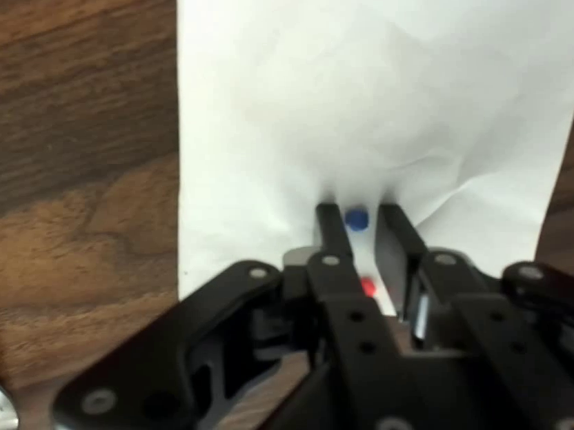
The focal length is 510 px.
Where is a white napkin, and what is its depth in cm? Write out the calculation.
Location: (372, 93)
Endpoints: (179, 124), (571, 124)
Size in the image = 571 − 179 = 392 px
Real size ≈ 12.3 cm
Depth = focal length × real size ÷ size in the image = 510 × 12.3 ÷ 392 = 16.0 cm
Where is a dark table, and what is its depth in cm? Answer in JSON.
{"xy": [27, 140], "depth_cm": 16.2}
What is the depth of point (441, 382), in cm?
8.8
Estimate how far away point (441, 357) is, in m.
0.094
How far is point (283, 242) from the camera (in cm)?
17.5
